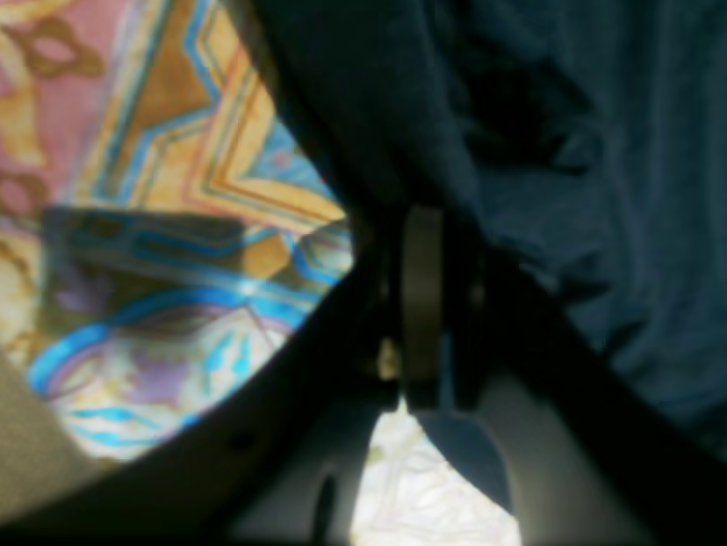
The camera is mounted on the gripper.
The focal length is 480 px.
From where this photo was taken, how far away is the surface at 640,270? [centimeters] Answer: 15.0
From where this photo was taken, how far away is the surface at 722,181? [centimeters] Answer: 15.3
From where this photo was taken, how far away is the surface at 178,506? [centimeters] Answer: 5.2
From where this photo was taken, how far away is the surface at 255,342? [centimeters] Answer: 13.9
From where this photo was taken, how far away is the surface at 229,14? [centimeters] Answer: 11.8
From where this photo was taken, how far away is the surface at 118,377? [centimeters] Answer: 13.3
